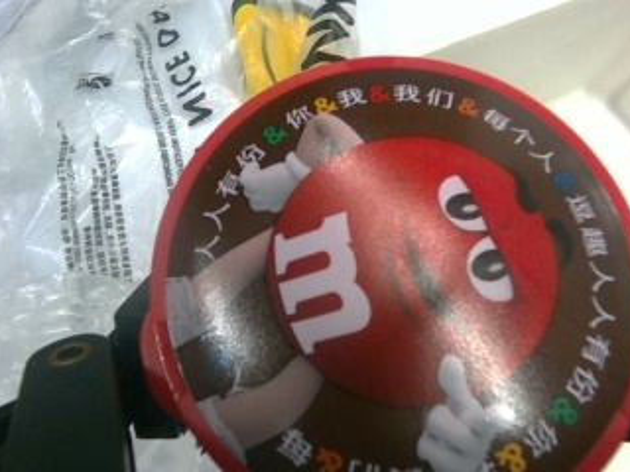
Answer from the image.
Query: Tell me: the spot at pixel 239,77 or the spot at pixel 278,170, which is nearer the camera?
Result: The spot at pixel 278,170.
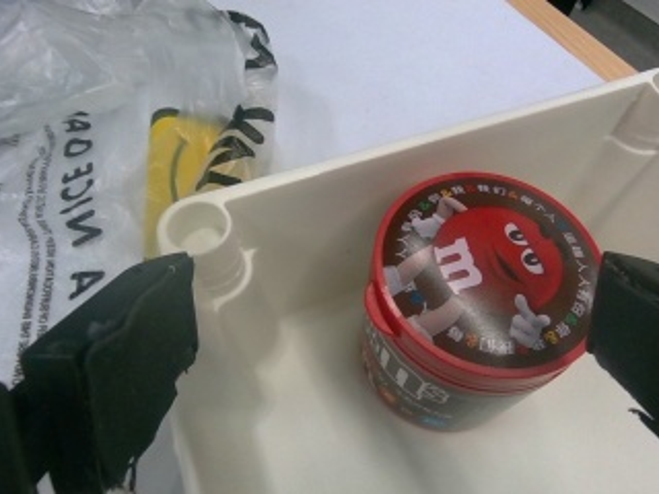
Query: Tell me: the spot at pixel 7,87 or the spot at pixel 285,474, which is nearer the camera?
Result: The spot at pixel 285,474.
